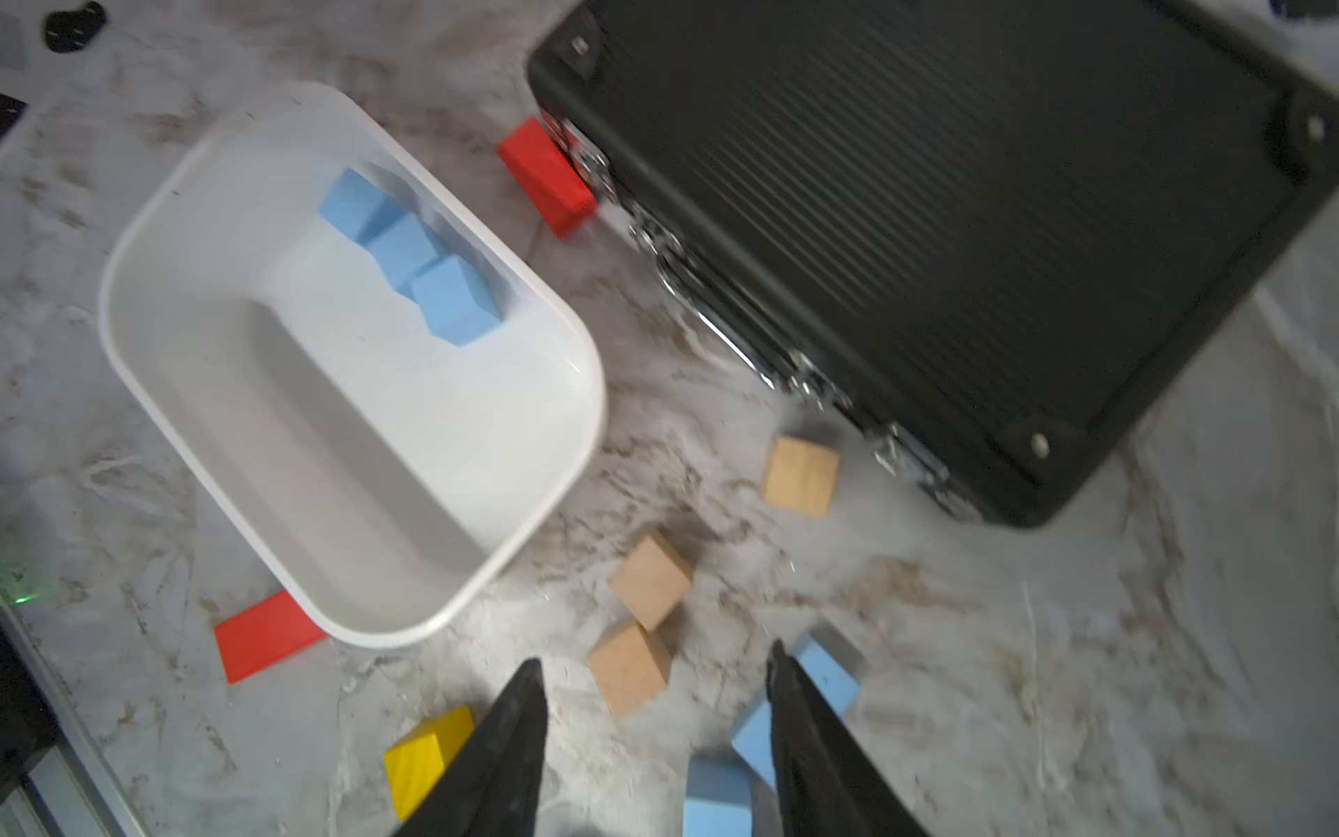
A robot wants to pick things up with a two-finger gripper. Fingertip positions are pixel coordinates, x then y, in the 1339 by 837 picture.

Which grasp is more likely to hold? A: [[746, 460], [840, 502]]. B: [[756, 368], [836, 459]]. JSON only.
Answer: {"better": "A", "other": "slips"}

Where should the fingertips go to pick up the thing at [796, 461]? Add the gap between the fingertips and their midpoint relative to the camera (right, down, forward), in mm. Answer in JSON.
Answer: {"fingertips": [[742, 462], [845, 489]], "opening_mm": 52, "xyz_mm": [68, 29, 240]}

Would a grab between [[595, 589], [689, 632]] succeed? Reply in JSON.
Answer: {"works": true}

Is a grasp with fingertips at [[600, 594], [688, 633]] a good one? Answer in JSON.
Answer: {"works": true}

